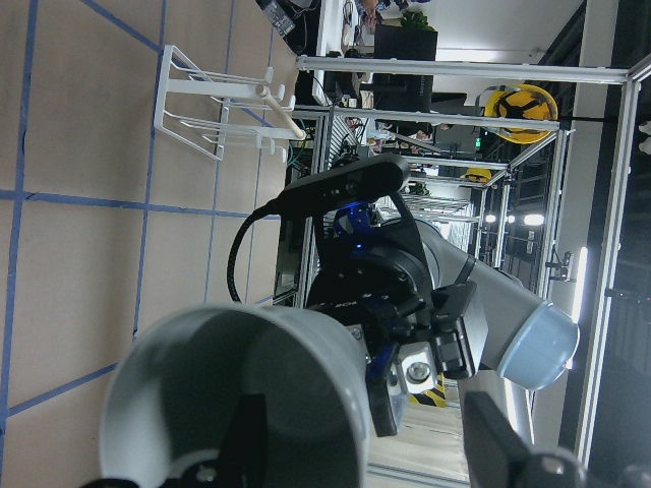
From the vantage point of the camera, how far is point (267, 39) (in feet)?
3.687

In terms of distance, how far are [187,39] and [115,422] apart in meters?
0.770

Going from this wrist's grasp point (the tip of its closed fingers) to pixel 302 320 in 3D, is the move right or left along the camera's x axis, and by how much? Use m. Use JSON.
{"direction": "left", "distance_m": 0.020}

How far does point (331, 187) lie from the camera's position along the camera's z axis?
28.2 centimetres

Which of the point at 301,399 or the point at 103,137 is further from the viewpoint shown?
the point at 103,137

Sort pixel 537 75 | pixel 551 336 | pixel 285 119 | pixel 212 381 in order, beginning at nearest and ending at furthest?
1. pixel 212 381
2. pixel 551 336
3. pixel 285 119
4. pixel 537 75

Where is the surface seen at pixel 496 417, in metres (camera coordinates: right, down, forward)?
(0.047, 0.049, 0.133)

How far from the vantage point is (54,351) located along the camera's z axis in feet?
1.875

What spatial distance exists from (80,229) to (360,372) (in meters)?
0.540

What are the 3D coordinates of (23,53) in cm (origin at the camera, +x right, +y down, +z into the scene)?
(-31.3, -19.5, 47.8)

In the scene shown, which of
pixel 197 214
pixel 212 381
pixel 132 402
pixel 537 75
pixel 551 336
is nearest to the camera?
pixel 132 402

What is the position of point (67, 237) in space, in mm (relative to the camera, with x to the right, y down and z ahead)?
(-318, -7, 570)

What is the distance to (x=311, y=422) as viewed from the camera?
0.201m

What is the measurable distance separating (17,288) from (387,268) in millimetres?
444

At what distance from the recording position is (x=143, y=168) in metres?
0.707

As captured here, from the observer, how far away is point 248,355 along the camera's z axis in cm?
19.6

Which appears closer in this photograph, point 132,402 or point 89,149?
point 132,402

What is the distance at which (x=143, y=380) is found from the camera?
6.00 inches

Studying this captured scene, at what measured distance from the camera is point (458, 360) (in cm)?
19.3

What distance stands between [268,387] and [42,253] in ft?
1.487

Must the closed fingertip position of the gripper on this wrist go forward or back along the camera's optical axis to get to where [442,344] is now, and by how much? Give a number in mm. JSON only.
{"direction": "forward", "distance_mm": 32}

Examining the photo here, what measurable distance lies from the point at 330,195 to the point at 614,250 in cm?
116.8

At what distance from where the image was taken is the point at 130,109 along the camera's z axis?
660 millimetres

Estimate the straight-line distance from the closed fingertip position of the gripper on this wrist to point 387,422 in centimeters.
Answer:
1.0

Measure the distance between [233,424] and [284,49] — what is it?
4.066 ft

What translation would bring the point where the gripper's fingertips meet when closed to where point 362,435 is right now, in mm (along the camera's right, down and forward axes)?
(-3, -5, -30)

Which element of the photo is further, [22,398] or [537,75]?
[537,75]
